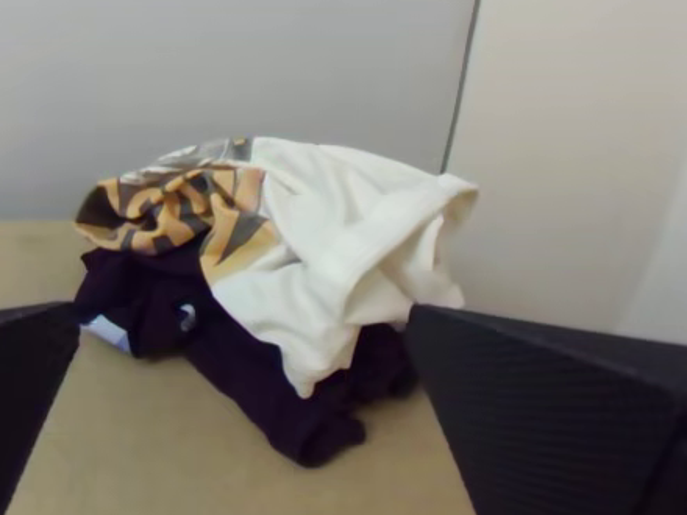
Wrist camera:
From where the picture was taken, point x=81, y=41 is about 487 millimeters away.
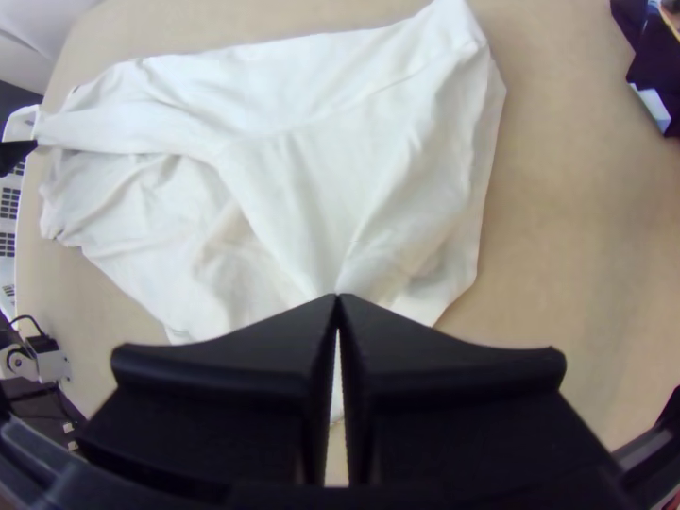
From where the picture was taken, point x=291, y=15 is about 248 millimeters away.
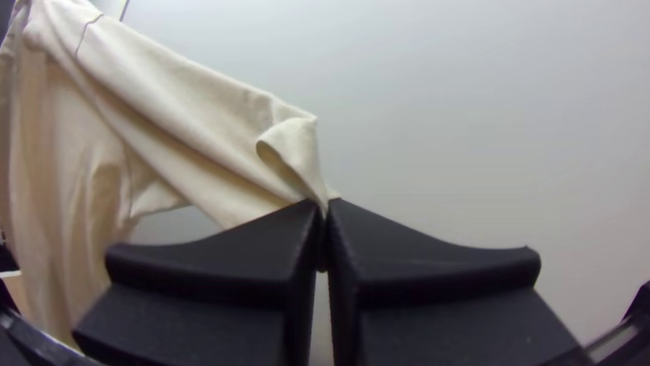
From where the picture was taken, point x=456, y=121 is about 391 millimeters away.
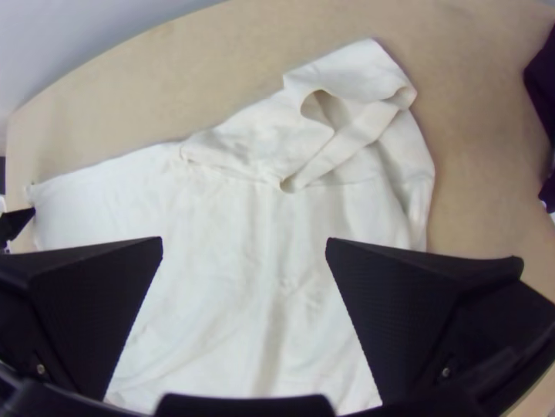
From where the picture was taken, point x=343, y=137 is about 188 millimeters away.
